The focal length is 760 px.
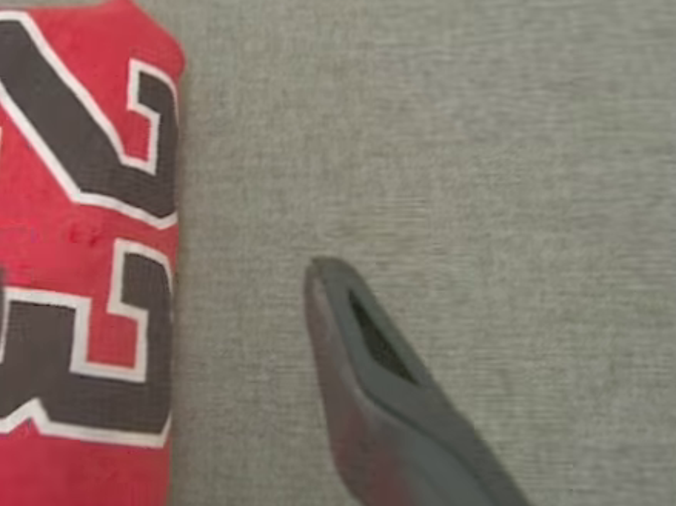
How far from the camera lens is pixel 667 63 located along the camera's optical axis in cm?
21.9

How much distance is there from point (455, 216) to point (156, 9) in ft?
0.34

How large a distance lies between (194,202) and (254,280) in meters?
0.03

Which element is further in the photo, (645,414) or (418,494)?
(645,414)

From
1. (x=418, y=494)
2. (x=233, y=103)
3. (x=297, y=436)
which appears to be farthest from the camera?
(x=233, y=103)

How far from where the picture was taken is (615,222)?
0.658 ft

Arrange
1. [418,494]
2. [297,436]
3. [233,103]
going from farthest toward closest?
[233,103] > [297,436] > [418,494]

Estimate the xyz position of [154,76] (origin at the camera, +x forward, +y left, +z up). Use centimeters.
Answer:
(18.0, 4.4, 4.4)

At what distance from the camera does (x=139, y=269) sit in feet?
0.53

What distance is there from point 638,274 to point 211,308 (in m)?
0.10

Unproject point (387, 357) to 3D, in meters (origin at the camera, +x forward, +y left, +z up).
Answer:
(0.098, -0.006, -0.013)

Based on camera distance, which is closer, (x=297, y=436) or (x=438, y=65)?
(x=297, y=436)

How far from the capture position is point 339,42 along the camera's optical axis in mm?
217

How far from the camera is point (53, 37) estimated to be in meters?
0.17

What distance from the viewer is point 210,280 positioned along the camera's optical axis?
0.19 m

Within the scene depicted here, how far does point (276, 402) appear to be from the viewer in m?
0.18

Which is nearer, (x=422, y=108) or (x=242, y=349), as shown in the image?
(x=242, y=349)

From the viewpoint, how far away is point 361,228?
0.20 meters

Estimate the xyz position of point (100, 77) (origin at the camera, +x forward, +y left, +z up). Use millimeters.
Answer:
(168, 54, 41)

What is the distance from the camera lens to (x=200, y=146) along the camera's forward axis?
0.663 feet

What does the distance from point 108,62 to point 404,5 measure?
3.59 inches

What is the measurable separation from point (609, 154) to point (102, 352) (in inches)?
5.34
